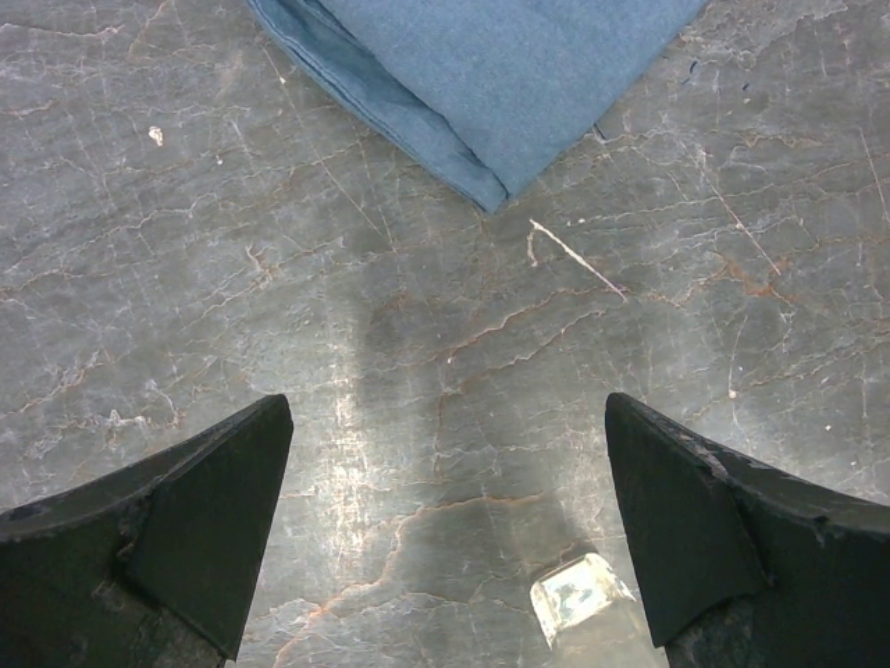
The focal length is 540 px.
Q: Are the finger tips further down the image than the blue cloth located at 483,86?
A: Yes.
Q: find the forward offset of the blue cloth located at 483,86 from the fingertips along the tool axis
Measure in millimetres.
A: Approx. 173 mm.
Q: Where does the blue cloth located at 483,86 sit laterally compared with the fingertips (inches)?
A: Something like 0.7 in to the right.
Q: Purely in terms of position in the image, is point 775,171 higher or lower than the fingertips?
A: In the image, point 775,171 appears higher than the fingertips.
